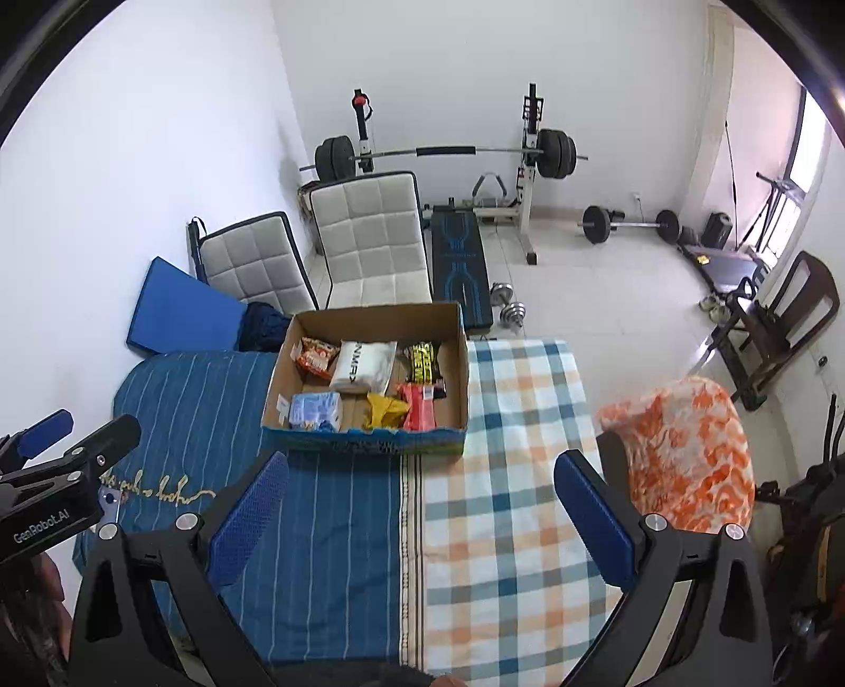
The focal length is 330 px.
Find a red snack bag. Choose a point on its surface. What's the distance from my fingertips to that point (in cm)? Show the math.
Where the fingertips would meet: pixel (422, 449), depth ≈ 12.9 cm
Red snack bag: pixel (318, 354), depth ≈ 63.1 cm
Forward = object depth - fingertip depth = 63.1 - 12.9 = 50.2 cm
Right of the fingertips ≈ -20.4 cm
Down from the fingertips ≈ -4.7 cm
Distance = sqrt(forward^2 + right^2 + down^2) = sqrt(50.2^2 + (-20.4)^2 + (-4.7)^2) = 54.4 cm
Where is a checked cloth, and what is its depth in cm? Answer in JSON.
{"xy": [517, 600], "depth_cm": 39.0}
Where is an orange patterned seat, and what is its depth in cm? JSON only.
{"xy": [682, 435], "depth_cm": 49.3}
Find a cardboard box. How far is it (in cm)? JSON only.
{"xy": [409, 323], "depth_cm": 64.0}
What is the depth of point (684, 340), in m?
1.505
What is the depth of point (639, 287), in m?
1.778
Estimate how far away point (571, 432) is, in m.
0.541
